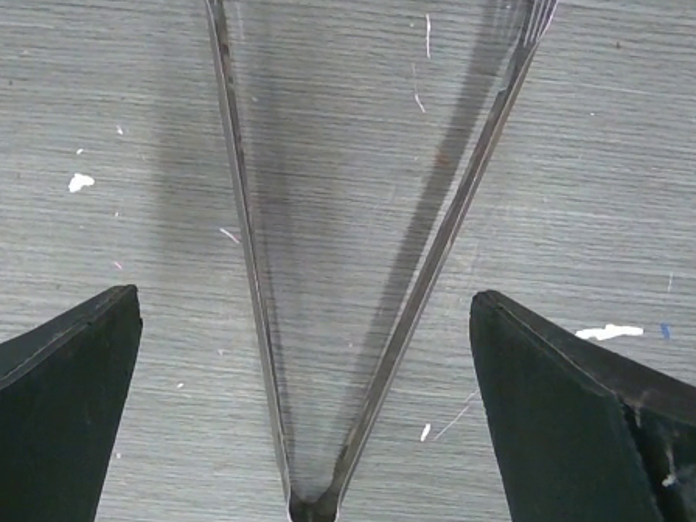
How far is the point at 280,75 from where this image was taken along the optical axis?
0.24m

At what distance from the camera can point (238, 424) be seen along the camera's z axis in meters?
0.27

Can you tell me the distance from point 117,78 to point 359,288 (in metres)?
0.13

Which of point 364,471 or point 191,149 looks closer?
point 191,149

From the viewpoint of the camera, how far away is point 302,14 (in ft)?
0.77

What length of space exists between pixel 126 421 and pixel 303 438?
0.259 feet

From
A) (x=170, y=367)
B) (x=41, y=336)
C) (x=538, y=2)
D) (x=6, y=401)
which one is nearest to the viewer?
(x=6, y=401)

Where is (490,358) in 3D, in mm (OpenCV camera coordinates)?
(31, 21, 138)

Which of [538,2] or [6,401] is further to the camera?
[538,2]

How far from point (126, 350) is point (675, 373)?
0.25 metres

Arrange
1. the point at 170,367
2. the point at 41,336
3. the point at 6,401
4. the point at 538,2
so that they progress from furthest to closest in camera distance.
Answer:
the point at 170,367 → the point at 538,2 → the point at 41,336 → the point at 6,401

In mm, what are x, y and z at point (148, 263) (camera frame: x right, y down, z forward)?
(-84, 1, 253)

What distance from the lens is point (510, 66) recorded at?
0.794 ft

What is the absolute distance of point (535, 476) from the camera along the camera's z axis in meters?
0.11

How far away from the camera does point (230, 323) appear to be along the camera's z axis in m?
0.26

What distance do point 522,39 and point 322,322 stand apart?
0.14 metres

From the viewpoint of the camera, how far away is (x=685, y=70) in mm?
254

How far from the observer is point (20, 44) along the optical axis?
22.9 cm

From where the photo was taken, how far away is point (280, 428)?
10.63 inches

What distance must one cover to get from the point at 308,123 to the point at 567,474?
0.18 meters

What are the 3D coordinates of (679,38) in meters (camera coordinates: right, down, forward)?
(0.135, -0.091, 0.250)

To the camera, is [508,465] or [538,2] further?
[538,2]

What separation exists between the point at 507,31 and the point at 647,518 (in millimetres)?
210
